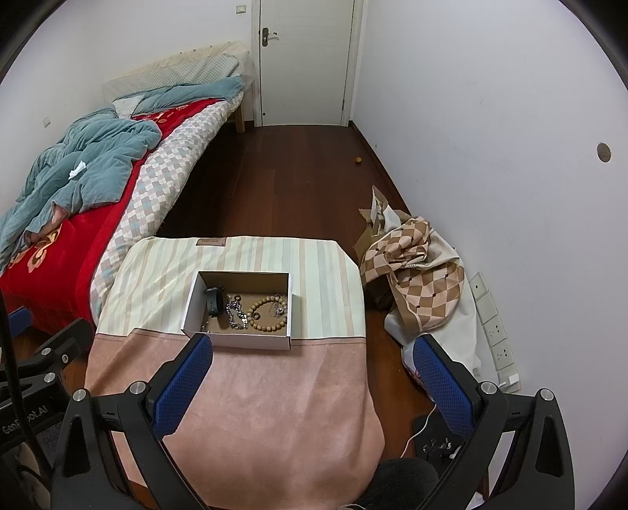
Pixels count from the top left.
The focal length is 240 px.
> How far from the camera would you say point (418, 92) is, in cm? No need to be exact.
Approximately 90 centimetres.
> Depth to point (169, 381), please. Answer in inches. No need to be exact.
Roughly 3 inches from the viewpoint.
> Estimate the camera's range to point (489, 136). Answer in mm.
Approximately 554 millimetres.
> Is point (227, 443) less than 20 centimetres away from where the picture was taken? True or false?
false
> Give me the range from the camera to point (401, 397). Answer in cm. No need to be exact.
Point (401, 397) sits about 74 centimetres away.
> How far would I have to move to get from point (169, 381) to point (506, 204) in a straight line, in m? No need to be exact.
roughly 0.85 metres
